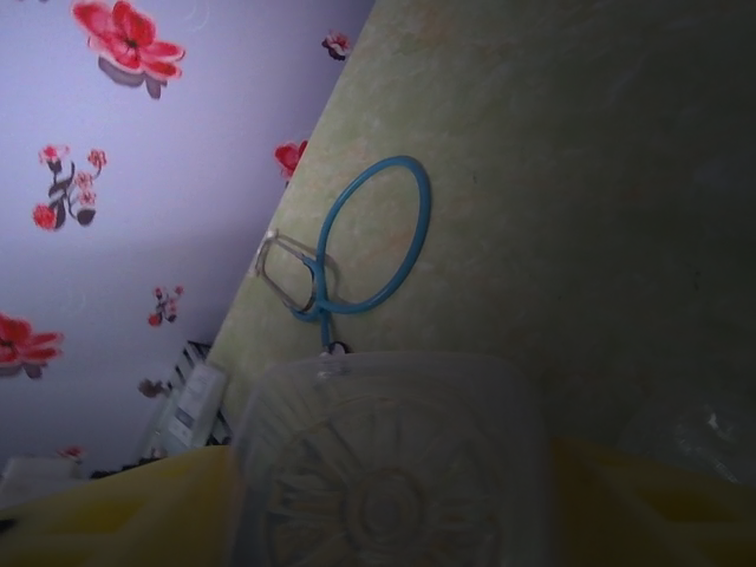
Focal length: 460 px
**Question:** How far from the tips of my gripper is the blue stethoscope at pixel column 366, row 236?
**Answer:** 0.389 metres

